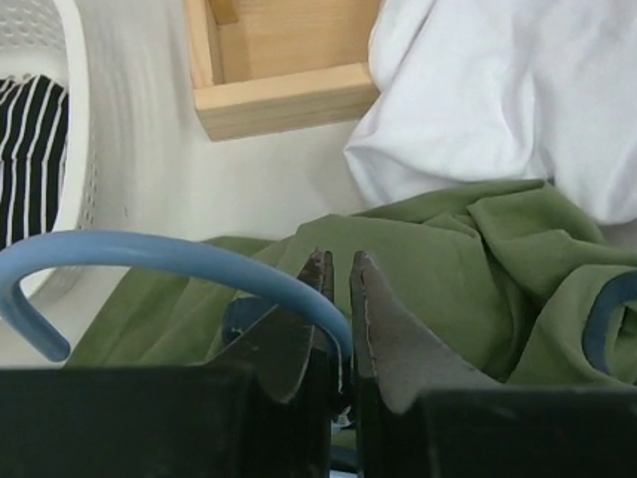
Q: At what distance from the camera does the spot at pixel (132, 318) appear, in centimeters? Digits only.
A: 38.1
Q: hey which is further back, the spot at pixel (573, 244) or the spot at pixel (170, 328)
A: spot at pixel (170, 328)
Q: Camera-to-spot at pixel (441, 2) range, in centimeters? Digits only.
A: 34.9
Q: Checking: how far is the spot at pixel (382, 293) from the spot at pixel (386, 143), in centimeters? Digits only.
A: 23.0
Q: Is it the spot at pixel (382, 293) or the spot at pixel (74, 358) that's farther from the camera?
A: spot at pixel (74, 358)
